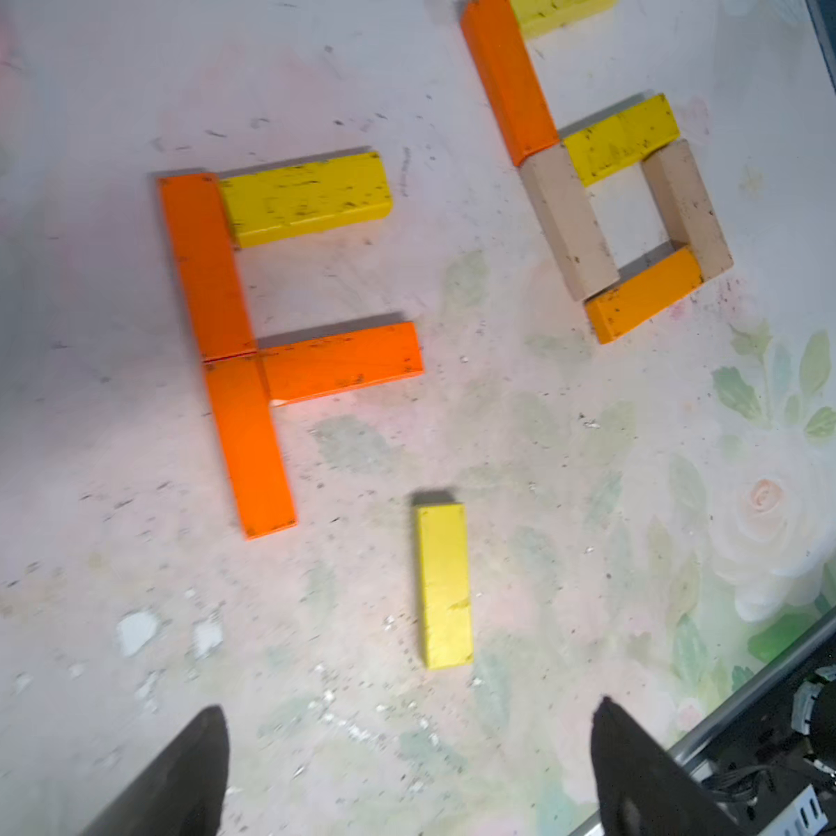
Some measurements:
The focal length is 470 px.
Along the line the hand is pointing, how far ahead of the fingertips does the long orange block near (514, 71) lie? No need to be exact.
29 centimeters from the fingertips.
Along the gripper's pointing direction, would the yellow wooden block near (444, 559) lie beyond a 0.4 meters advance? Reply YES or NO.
NO
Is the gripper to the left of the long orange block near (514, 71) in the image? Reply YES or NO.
YES
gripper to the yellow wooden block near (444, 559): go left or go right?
Right, no doubt.
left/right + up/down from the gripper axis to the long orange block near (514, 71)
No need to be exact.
In the tool frame, pointing the fingers straight at the long orange block near (514, 71) calls for a shift of 6 centimeters to the right and 15 centimeters up.
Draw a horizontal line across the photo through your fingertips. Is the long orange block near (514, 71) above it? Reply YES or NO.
YES.
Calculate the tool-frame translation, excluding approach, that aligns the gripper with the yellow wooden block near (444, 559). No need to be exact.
It's 2 centimeters to the right and 9 centimeters down.
